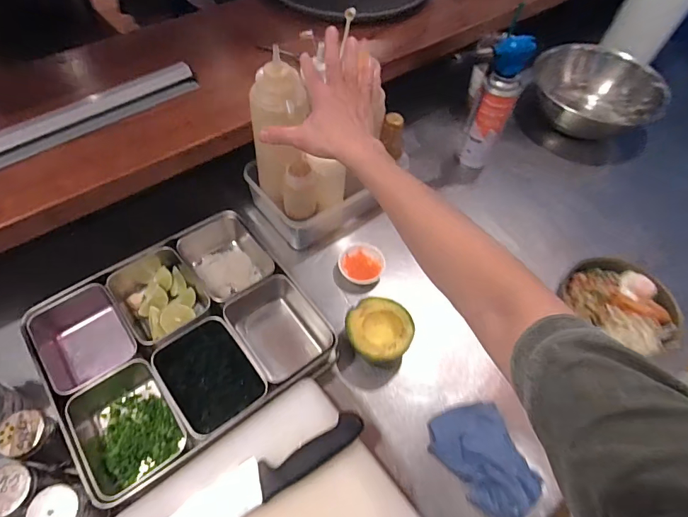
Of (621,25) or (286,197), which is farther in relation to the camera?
(621,25)

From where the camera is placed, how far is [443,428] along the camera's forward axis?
0.53 metres

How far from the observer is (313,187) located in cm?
59.9

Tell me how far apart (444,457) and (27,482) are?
46.7cm

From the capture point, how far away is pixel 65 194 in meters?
0.51

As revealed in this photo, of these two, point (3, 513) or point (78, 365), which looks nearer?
point (3, 513)

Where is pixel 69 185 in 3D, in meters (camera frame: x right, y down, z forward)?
(-0.364, -0.095, 0.521)

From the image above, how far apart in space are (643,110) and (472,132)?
0.38 metres

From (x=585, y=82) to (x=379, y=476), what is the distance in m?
0.92

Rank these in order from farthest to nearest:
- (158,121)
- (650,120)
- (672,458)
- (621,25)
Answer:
(621,25) > (650,120) > (158,121) > (672,458)

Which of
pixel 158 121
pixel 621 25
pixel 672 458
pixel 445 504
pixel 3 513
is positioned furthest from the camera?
pixel 621 25

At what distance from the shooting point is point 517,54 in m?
0.66

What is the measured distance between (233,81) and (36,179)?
12.34 inches

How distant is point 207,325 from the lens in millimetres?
531

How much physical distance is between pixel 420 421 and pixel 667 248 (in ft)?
2.79

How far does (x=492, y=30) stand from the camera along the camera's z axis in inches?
33.07

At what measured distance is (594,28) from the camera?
1.04m

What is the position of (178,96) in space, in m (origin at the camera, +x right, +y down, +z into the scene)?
(-0.257, -0.248, 0.625)

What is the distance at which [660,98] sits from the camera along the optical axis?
33.77 inches

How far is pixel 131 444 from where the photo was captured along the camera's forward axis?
46.8cm

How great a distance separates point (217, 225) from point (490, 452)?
52.4cm

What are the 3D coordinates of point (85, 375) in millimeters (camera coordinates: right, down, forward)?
(-357, 162, 533)
